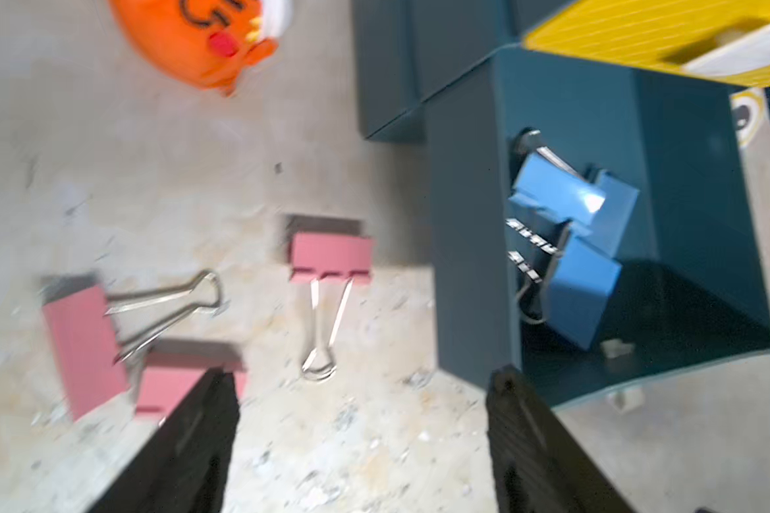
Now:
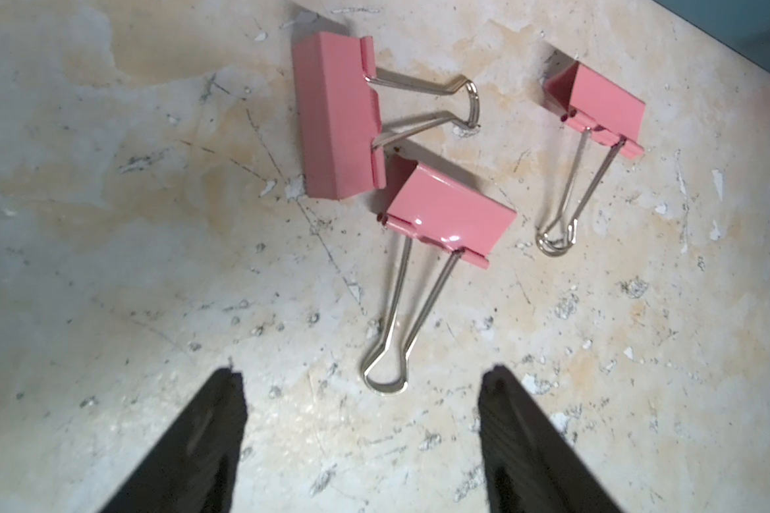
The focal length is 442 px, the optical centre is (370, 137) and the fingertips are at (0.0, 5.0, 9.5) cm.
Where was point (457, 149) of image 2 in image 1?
[209, 327]
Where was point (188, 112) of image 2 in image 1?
out of view
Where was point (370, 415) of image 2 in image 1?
out of view
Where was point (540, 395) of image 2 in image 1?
[331, 502]
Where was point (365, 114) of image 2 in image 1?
[105, 340]
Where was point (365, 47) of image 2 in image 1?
[97, 292]
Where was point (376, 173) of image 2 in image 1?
[115, 383]
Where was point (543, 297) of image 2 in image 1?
[318, 419]
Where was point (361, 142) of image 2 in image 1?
[104, 362]
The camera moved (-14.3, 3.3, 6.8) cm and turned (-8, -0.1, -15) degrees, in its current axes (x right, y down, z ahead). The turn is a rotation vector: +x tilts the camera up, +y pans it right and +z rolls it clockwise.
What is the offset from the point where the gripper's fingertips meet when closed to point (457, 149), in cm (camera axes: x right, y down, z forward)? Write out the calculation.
Match in image 1: (209, 327)
Lens distortion: small
Without the rotation = (209, 327) rotated by (8, 0.1, 15) degrees = (182, 213)
Parallax in x = 182 - 457 = -275 px
Pixels from centre = 182 - 370 = -188 px
Depth = (focal length * move right - pixels from centre * move ahead) / parallax = (442 * (-14.3) - (-188) * 6.8) / (-275) = (-6320.6 - (-1278.4)) / (-275) = -5042.2 / (-275) = 18.3 cm
Right of the camera = (x - centre x) * depth / focal length = (457 - 370) * 18.3 / 442 = 3.6 cm
Down from the camera = (y - centre y) * depth / focal length = (149 - 137) * 18.3 / 442 = 0.5 cm
From the fingertips = (right, down, depth) - fingertips = (3.6, 0.5, 18.3) - (0.0, 5.0, 9.5) = (3.6, -4.5, 8.8) cm
Between the fingers? no
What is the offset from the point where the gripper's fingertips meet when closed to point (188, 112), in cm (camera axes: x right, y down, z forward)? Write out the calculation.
Match in image 1: out of view, so can't triangulate
Depth: about 13.9 cm
Right of the camera = (x - centre x) * depth / focal length = (188 - 370) * 13.9 / 442 = -5.7 cm
Down from the camera = (y - centre y) * depth / focal length = (112 - 137) * 13.9 / 442 = -0.8 cm
From the fingertips = (right, down, depth) - fingertips = (-5.7, -0.8, 13.9) - (0.0, 5.0, 9.5) = (-5.7, -5.8, 4.4) cm
Between the fingers? no
